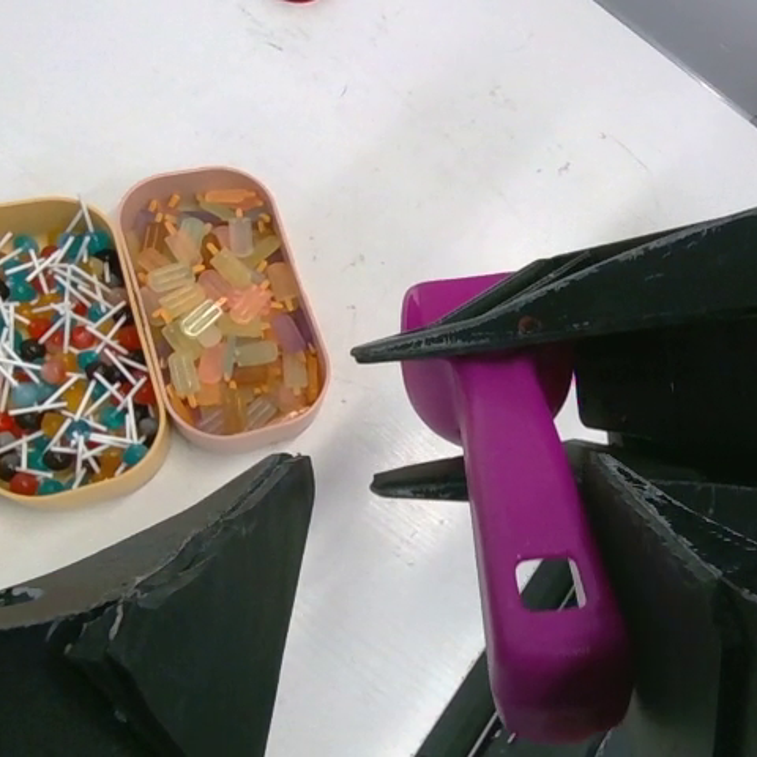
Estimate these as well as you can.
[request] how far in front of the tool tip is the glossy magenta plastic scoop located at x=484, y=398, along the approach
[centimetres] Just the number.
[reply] 2.7
